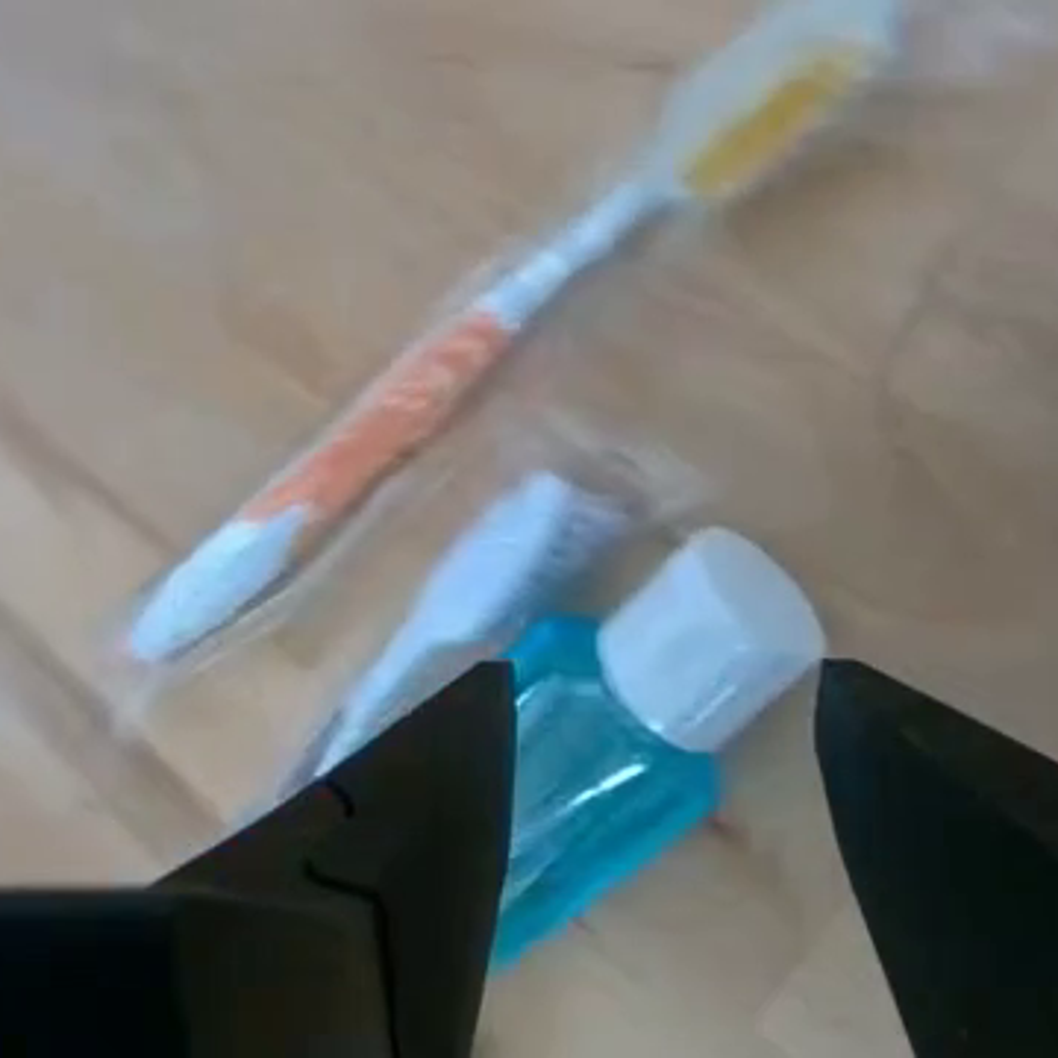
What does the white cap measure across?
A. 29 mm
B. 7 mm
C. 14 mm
A
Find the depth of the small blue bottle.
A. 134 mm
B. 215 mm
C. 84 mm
A
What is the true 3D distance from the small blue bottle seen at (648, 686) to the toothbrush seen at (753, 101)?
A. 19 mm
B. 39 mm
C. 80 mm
C
